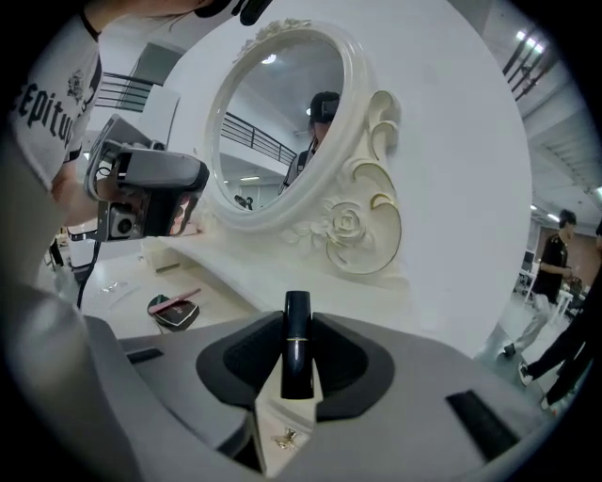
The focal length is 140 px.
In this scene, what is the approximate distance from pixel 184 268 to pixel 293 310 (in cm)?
42.3

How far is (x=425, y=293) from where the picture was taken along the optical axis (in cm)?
16.7

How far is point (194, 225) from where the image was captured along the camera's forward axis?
0.414 meters

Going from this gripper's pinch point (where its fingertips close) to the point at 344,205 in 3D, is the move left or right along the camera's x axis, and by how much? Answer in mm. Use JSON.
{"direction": "right", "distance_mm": 69}

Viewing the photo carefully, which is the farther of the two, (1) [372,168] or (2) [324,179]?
(2) [324,179]

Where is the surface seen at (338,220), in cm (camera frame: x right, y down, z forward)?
(5.3, -2.9, 20.3)

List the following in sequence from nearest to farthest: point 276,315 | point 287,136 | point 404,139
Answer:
1. point 276,315
2. point 404,139
3. point 287,136

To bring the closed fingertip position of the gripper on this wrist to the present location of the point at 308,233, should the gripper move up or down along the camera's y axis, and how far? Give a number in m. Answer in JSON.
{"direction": "up", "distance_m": 0.064}

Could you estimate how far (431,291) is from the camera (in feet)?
0.535

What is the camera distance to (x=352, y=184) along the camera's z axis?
0.638 ft

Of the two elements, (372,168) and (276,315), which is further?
(372,168)

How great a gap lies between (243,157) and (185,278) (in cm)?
416.2

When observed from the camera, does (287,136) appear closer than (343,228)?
No

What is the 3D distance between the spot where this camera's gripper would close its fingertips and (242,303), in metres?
0.209

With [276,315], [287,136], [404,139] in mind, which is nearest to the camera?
[276,315]

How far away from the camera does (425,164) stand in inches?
5.78

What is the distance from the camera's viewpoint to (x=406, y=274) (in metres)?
0.175

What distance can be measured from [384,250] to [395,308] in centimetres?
8.8

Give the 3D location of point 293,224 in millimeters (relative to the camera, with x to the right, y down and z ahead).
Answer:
(-15, -29, 258)

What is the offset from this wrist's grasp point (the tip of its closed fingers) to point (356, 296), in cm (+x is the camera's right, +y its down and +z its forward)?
(8.6, 2.9, 8.8)

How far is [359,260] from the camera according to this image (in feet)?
0.658

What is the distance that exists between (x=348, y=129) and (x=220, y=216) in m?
0.348

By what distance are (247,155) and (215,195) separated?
4088 millimetres

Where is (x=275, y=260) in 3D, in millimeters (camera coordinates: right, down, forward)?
(-56, 41, 289)

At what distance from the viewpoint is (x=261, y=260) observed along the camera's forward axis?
291 millimetres

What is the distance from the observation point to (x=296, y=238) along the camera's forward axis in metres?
0.261

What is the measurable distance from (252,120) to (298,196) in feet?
14.410
